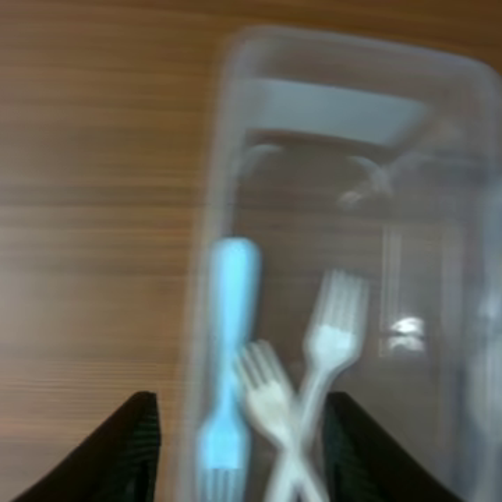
Input: Is the claw hovering to the left of the white fork near 268,396? Write 1 for yes and 0 for no.
Output: 1
Input: Going sideways, which direction moves the gripper toward the light blue fork near 225,441: right or left?
Output: Left.
